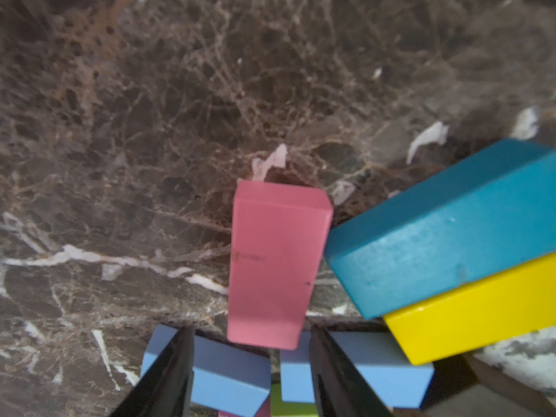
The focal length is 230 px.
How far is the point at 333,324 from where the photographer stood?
0.11 metres

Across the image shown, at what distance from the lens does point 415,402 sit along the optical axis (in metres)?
0.11

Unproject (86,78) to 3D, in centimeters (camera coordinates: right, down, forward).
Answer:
(-5.8, -3.7, 6.4)

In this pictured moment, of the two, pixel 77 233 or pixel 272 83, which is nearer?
pixel 272 83

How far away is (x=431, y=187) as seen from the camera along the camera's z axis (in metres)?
0.08

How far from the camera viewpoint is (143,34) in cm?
6.0

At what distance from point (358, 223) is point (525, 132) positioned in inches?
1.98

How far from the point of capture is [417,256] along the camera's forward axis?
75mm

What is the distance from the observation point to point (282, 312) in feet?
0.28

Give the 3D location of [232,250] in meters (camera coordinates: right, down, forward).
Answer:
(-0.015, 0.013, 0.074)

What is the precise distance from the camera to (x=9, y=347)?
0.402ft

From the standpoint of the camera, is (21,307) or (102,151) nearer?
(102,151)

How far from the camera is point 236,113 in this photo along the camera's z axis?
0.07 meters

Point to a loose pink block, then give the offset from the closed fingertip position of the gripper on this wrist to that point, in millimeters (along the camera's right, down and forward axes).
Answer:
[275, 264], offset (10, -33, -18)

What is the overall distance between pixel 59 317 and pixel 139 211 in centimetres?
8.5

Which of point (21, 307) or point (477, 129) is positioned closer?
point (477, 129)

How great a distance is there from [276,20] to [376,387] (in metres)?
0.13

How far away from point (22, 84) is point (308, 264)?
10.5 cm
